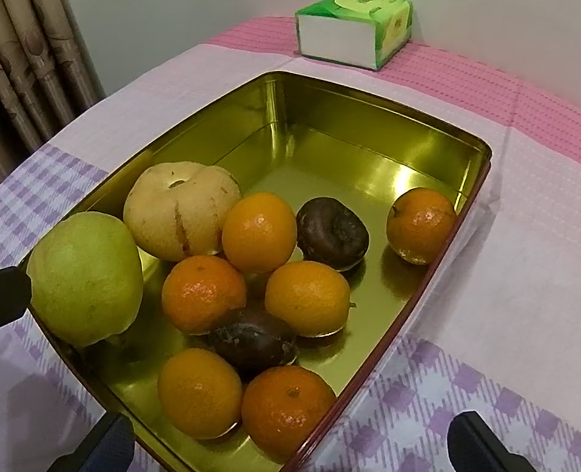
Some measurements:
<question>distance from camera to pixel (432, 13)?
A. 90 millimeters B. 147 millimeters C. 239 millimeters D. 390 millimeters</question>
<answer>D</answer>
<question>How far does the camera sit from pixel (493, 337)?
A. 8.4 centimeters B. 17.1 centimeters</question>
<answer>B</answer>
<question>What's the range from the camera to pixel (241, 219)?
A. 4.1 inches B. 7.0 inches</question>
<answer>B</answer>
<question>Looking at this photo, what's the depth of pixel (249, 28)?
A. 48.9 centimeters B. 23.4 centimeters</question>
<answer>A</answer>
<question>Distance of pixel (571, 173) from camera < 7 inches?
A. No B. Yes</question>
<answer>A</answer>
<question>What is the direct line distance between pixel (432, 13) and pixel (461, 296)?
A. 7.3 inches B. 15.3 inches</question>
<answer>B</answer>
